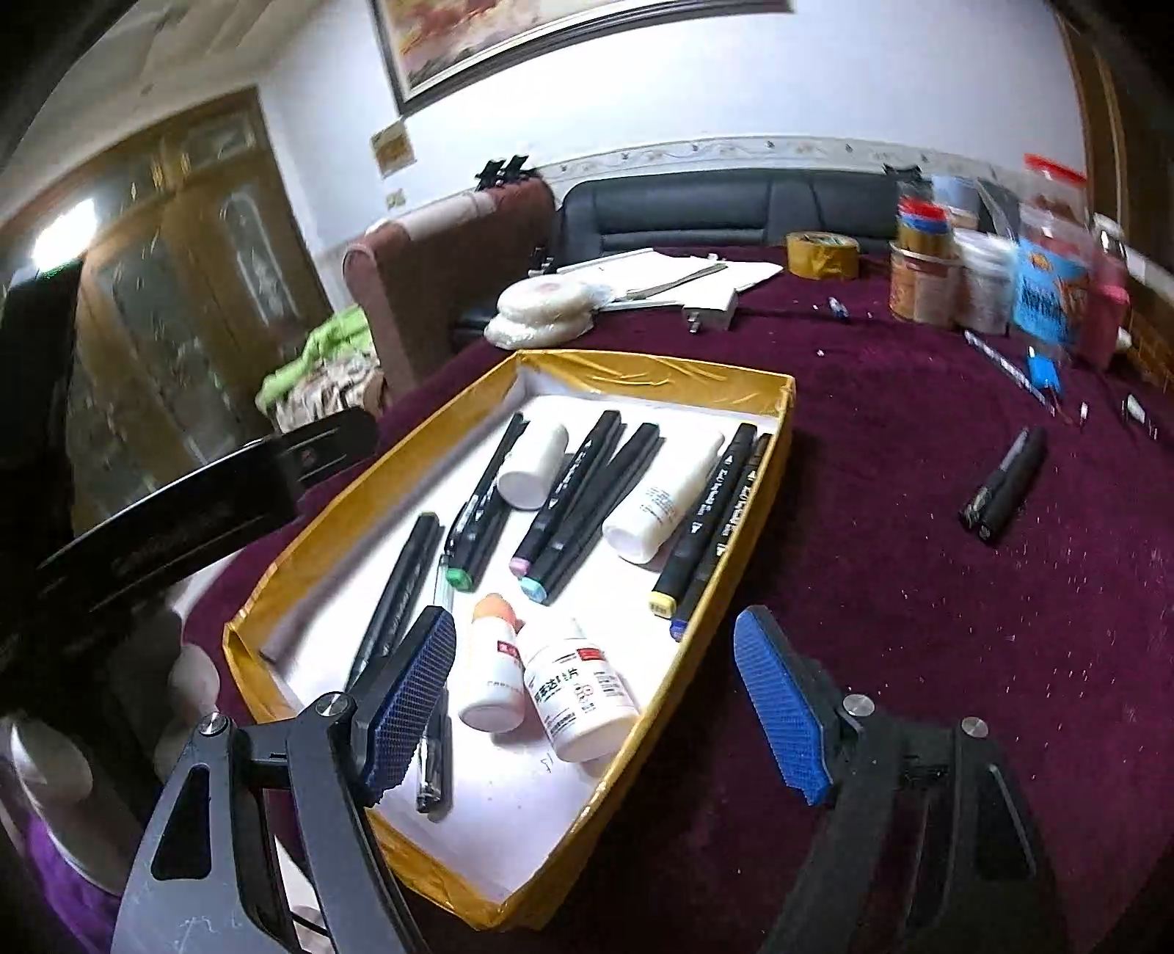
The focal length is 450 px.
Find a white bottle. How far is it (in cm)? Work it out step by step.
Position in the image: (661, 507)
Edge pixels: (644, 474), (691, 508)
Apparent size = √((691 - 644)² + (508 - 474)²) = 58 px
Real size ≈ 3.1 cm
Distance from the camera = focal length × real size / apparent size = 450 × 3.1 / 58 = 24.1 cm
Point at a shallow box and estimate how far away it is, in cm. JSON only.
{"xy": [764, 419], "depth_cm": 28.2}
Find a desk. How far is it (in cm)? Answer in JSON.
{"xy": [918, 588], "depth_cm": 17.7}
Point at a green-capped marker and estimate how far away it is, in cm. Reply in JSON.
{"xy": [478, 514], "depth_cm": 26.2}
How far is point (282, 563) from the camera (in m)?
0.226
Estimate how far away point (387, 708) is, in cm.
7.5
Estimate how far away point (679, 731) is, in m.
0.160
